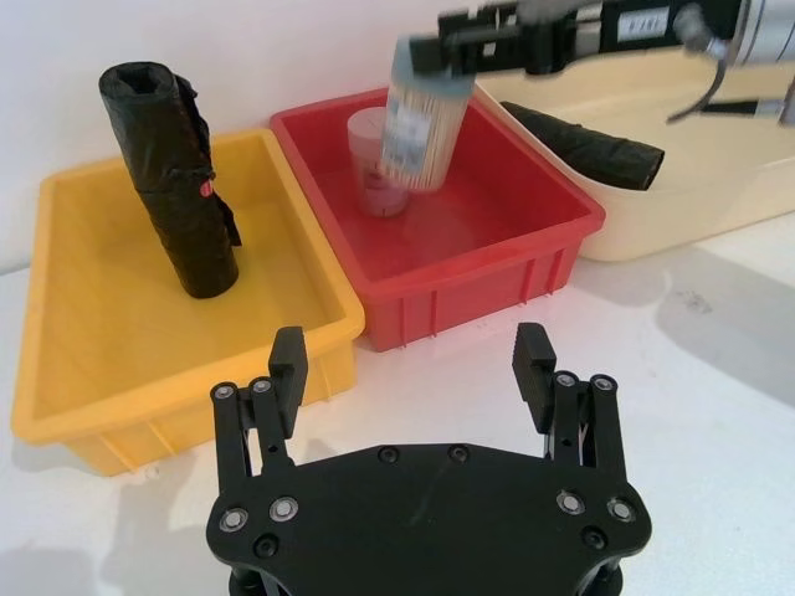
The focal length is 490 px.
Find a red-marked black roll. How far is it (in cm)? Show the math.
Location: (174, 188)
Opposite edges: (137, 62), (217, 294)
Span in the image = √((217 − 137)² + (294 − 62)²) = 245 px
True span ≈ 16.7 cm
Distance = focal length × true span / span in the image = 490 × 16.7 / 245 = 33.4 cm
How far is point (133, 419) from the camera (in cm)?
23.9
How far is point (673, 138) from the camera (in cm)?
52.9
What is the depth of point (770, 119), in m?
0.54
